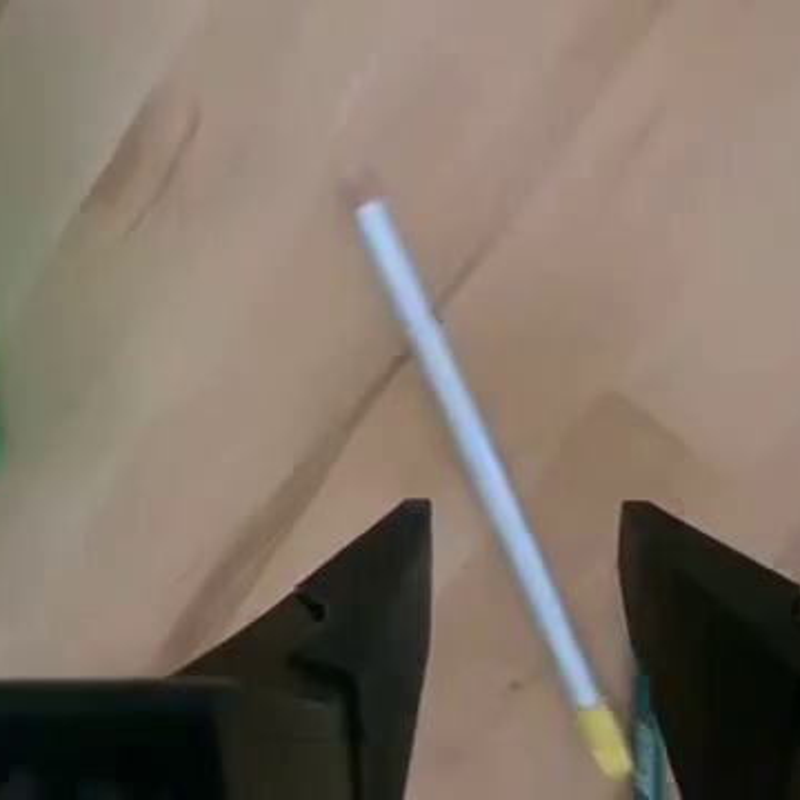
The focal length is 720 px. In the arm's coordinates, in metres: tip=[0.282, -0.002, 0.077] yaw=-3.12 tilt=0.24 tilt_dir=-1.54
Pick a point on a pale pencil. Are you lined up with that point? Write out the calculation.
Pale pencil: at (472, 467)
Where the gripper would land: (504, 437)
Offset right in the picture ≈ -0.009 m
Offset up in the picture ≈ -0.008 m
Picture right, in the arm's axes = (cos(yaw), sin(yaw)) = (cos(-3.12), sin(-3.12)) = (-1.000, -0.022)
Picture up, in the arm's axes = (-sin(yaw), cos(yaw)) = (0.022, -1.000)
Move = offset right · picture right + offset up · picture up = -0.009 · (-1.000, -0.022) + (-0.008) · (0.022, -1.000) = (0.009, 0.008) m
Goal = tip + move = (0.282, -0.002) + (0.009, 0.008) = (0.291, 0.006) m
Distance to move = √(0.009² + 0.008²) = 0.012 m
Lined up (within 0.02 m)? 0.012 < 0.02, so yes
